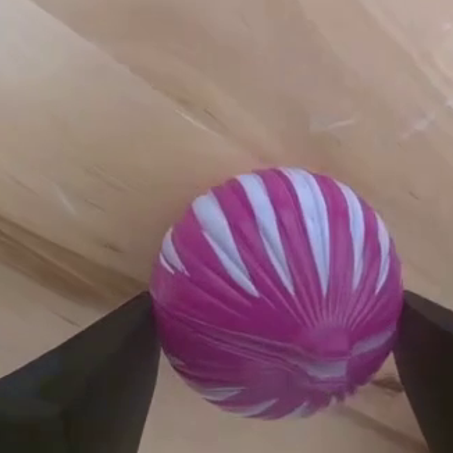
How far am I from the striped purple ball at (275, 281), measured at the fingertips?
Answer:
0.027 meters.
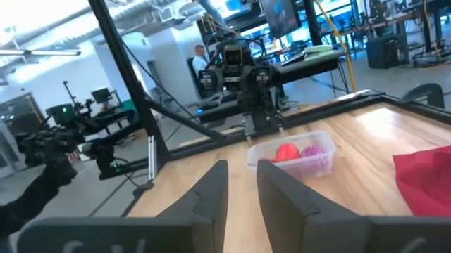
How far am I from the red cloth at (421, 167), measured at the fingertips?
Answer:
0.285 meters.
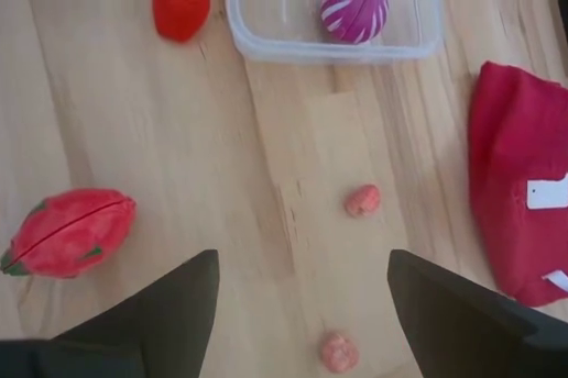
How far am I from the large red oval fruit at (74, 230), measured at the fingertips?
Answer:
0.149 meters.
